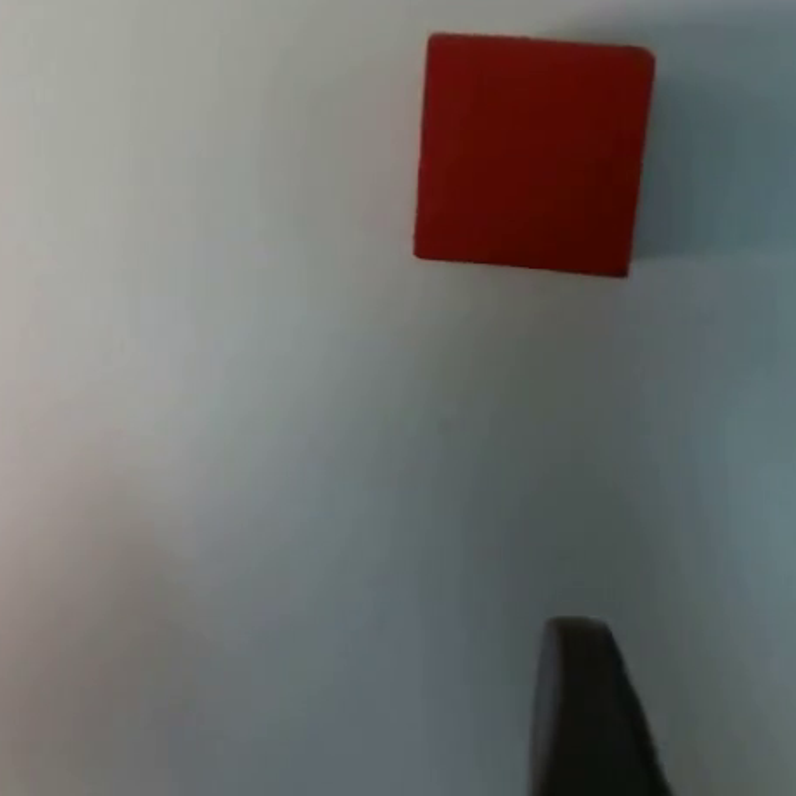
Question: open gripper how much for the cube?
a. 0.05 metres
b. 0.03 metres
Answer: a

Question: In this picture, how far from the camera is the cube?
a. 0.23 metres
b. 0.99 metres
c. 0.48 metres
Answer: a

